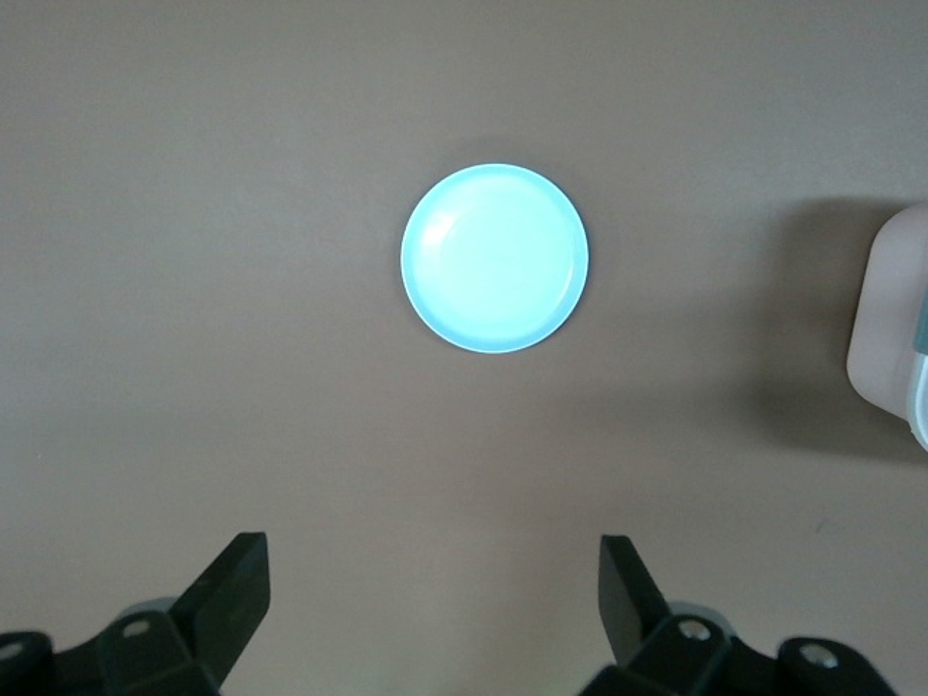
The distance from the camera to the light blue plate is 569 mm.
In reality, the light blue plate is 185 mm wide.
